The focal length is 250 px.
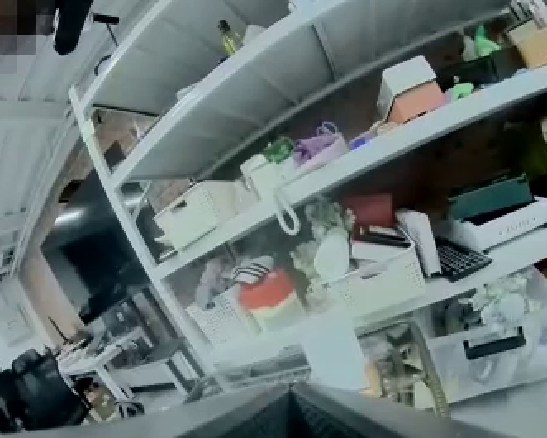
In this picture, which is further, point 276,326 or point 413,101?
point 276,326

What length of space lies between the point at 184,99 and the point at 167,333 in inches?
53.32

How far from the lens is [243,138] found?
1.285m

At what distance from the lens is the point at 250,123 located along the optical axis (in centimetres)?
114.1

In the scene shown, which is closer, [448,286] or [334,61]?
[448,286]

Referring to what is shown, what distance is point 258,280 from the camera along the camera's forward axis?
900mm

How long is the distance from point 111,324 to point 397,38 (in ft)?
8.644

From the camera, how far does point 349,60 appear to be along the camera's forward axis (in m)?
0.934

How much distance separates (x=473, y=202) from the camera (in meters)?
0.599

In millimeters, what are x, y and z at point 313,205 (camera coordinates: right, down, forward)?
(142, -49, 896)

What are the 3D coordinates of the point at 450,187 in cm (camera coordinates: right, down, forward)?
(81.0, -17.0, 100.9)

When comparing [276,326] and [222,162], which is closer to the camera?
[276,326]

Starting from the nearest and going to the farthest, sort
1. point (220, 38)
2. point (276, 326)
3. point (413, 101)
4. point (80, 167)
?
point (413, 101) < point (276, 326) < point (220, 38) < point (80, 167)

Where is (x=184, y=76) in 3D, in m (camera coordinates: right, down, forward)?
(-0.450, -0.723, 1.186)

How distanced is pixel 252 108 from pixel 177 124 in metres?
0.335

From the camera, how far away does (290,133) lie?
1257 mm

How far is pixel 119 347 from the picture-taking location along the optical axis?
154.1 cm

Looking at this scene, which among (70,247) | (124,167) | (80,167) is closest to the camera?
(124,167)

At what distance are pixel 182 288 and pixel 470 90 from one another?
6.039 feet

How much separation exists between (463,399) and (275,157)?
99.1cm

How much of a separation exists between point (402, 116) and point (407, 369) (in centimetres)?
63.2

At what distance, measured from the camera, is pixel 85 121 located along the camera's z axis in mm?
943

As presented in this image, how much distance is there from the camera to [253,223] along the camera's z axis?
0.741 metres
